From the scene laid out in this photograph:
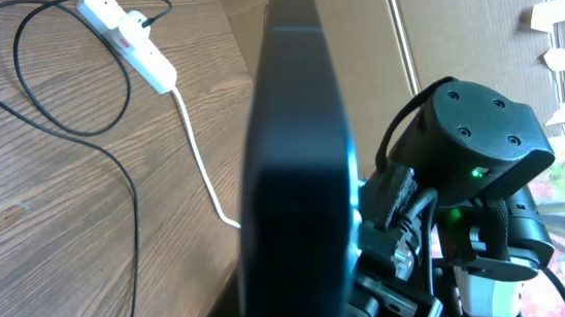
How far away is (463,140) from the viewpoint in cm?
18.1

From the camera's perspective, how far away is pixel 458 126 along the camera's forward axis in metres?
0.186

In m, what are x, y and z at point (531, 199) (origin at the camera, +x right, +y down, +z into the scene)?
(0.184, 0.030, 0.255)

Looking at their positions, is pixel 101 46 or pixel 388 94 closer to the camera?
pixel 101 46

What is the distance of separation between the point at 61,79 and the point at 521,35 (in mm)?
984

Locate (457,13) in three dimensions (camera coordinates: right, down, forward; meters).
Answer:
(0.432, -0.359, 0.836)

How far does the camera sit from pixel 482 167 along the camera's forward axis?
18.6 cm

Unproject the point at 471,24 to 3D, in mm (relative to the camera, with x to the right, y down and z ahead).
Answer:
(468, -334, 838)

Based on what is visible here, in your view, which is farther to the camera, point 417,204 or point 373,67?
point 373,67

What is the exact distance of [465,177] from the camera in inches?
7.73

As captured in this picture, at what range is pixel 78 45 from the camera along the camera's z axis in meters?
0.495

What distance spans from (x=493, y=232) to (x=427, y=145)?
0.091 m

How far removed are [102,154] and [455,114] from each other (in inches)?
18.91

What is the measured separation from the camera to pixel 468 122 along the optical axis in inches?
7.44

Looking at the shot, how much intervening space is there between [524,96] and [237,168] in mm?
756

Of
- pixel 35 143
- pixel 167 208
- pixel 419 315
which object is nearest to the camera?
pixel 419 315

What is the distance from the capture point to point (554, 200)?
0.970 meters

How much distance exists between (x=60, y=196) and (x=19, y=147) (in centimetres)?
7.7

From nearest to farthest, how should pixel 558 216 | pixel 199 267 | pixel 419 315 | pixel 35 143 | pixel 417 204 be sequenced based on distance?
pixel 419 315
pixel 417 204
pixel 35 143
pixel 199 267
pixel 558 216

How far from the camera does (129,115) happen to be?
557mm

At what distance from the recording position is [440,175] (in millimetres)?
201

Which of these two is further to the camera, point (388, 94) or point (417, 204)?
point (388, 94)

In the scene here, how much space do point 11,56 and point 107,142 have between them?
0.541 ft
